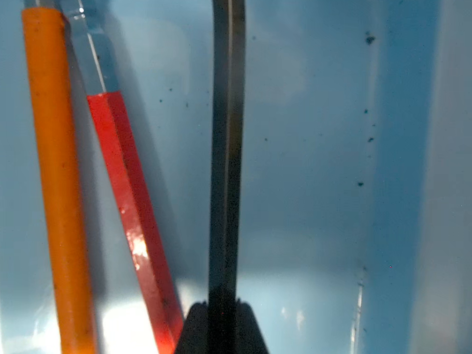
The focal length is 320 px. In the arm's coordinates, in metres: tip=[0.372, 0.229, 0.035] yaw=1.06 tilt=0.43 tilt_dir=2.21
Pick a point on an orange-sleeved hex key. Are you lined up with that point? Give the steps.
Orange-sleeved hex key: at (43, 19)
Going straight down, the gripper lands at: (207, 279)
Offset right in the picture ≈ -0.049 m
Offset up in the picture ≈ 0.083 m
Picture right, in the arm's axes = (cos(yaw), sin(yaw)) = (cos(1.06), sin(1.06)) = (0.489, 0.872)
Picture up, in the arm's axes = (-sin(yaw), cos(yaw)) = (-0.872, 0.489)
Move = offset right * picture right + offset up * picture up = -0.049 * (0.489, 0.872) + 0.083 * (-0.872, 0.489) = (-0.096, -0.002) m
Target = tip + move = (0.372, 0.229) + (-0.096, -0.002) = (0.276, 0.227) m
Distance to move = sqrt((-0.096)^2 + (-0.002)^2) = 0.096 m
Lined up (within 0.02 m)? 0.096 >= 0.02, so no
